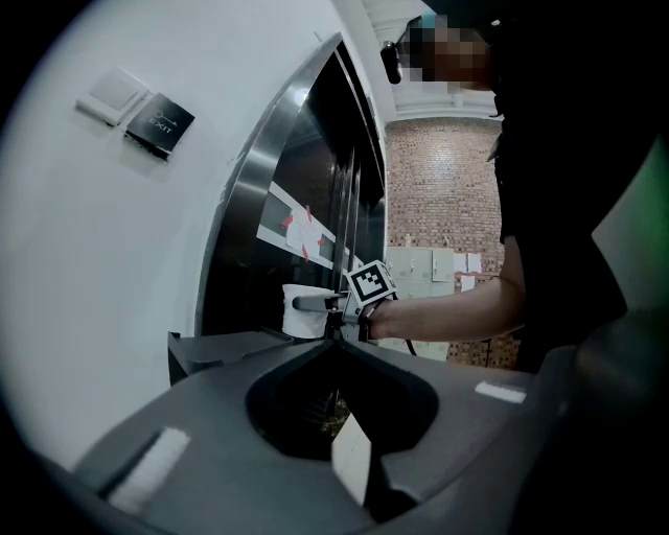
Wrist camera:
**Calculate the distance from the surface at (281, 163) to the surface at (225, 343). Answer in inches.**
28.6 in

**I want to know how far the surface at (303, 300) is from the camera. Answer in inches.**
11.4 in

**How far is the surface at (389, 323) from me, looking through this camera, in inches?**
10.0 in

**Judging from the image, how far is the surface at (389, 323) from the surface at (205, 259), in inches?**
12.5 in

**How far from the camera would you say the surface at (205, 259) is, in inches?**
8.1 in

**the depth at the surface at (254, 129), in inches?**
10.0 in

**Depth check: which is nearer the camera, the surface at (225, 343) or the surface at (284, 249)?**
the surface at (225, 343)

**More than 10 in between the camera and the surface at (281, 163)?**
yes

